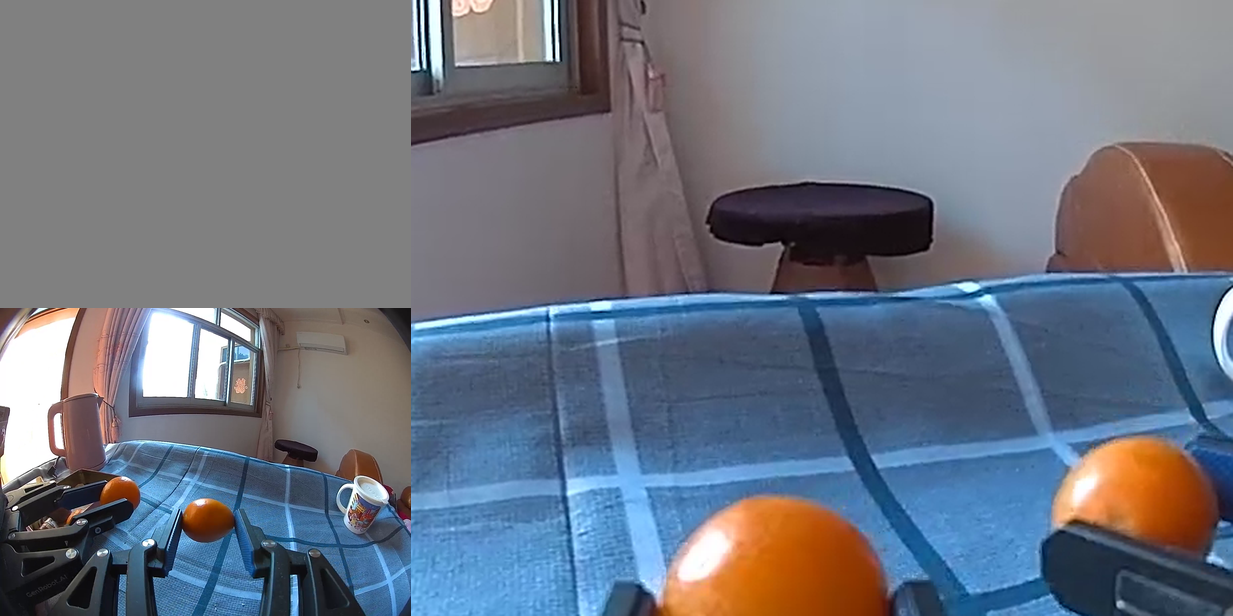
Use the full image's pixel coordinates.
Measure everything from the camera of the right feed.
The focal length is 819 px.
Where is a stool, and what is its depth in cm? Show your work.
Pixel: (823, 235)
Endpoints: (713, 239), (932, 239)
Size in pixels = 932 - 713 = 219 px
True size ≈ 57.0 cm
Depth = focal length * true size / size in pixels = 819 * 57.0 / 219 = 213.2 cm
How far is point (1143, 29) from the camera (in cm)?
207.7
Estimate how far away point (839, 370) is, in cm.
40.5
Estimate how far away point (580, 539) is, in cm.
31.7
